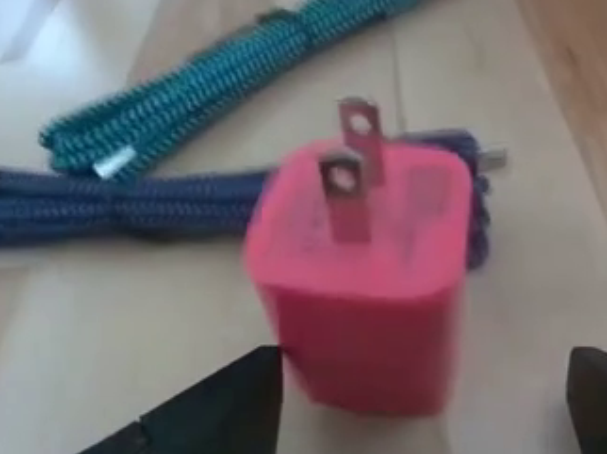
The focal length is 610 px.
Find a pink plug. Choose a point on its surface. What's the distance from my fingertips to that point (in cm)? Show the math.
Where the fingertips would meet: pixel (429, 369), depth ≈ 10.9 cm
Pink plug: pixel (357, 240), depth ≈ 9.4 cm
Forward = object depth − fingertip depth = 9.4 − 10.9 = -1.5 cm
Right of the fingertips ≈ -1.3 cm
Down from the fingertips ≈ -2.2 cm
Straight-line distance = √(forward² + right² + down²) = √((-1.5)² + (-1.3)² + (-2.2)²) = 3.0 cm
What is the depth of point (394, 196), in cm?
9.9
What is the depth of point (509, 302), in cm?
13.1
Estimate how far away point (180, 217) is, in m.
0.146
